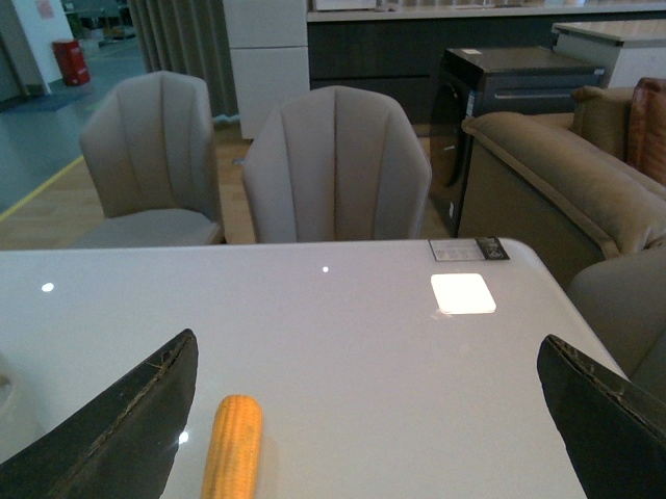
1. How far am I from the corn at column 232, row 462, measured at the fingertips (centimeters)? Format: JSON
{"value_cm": 33.5}
